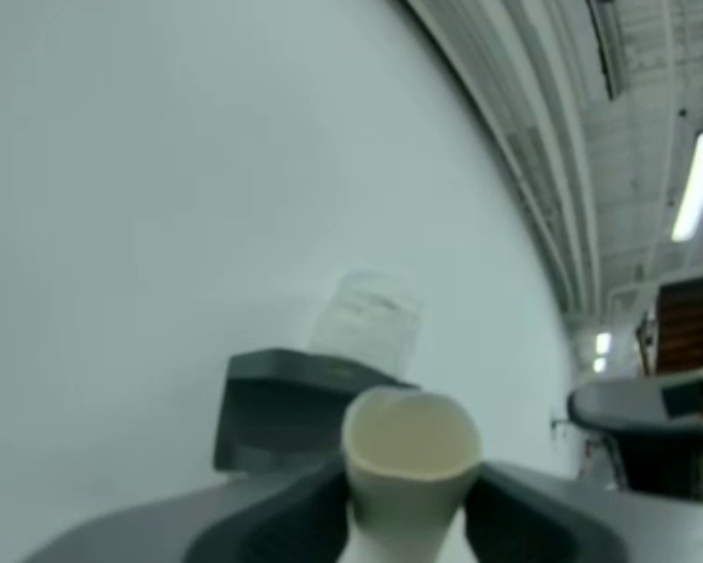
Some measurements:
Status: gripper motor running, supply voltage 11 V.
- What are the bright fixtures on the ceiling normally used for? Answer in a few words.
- Lighting the room
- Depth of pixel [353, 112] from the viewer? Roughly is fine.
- about 50 cm
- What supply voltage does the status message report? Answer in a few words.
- 11 V
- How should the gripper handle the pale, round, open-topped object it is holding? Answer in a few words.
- Grip its sides gently, keeping it upright
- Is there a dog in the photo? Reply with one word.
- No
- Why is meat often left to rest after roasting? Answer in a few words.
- So it keeps its juices
